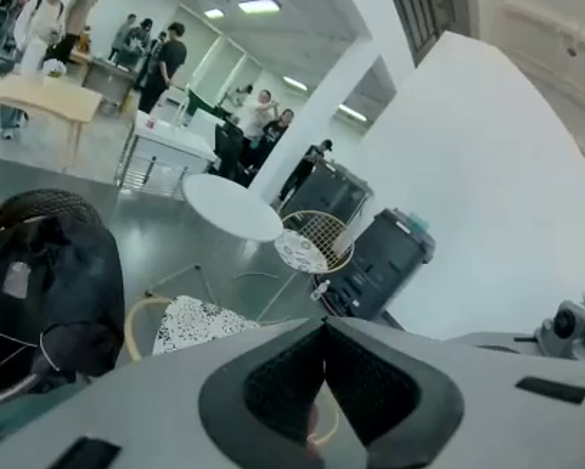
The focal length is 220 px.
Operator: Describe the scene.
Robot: A tilted wide-angle view shows a bright indoor room with several people standing among tables in the background. A white pillar, a round table, chairs and large dark cases stand in the middle, with a dark jacket or bag on the left. The gripper is at the bottom, over a pale surface.
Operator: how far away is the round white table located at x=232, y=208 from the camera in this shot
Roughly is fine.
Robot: 1.0 m
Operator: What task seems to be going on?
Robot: No clear task; the gripper looks empty
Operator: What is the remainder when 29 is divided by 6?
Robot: The remainder is 5.
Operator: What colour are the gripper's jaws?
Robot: Black
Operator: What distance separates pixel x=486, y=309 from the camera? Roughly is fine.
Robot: 1.9 m
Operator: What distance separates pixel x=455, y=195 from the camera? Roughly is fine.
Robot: 2.1 m
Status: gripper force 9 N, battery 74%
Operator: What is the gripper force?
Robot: 9 N
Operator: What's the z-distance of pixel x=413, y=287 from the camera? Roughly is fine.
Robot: 2.4 m
